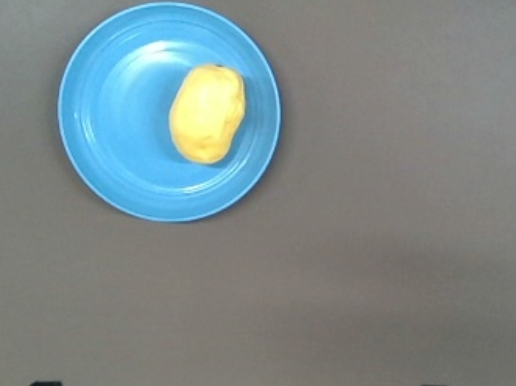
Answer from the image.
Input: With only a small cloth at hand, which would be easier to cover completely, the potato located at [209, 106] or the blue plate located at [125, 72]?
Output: the potato
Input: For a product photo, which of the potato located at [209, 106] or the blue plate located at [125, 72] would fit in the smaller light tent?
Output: the potato
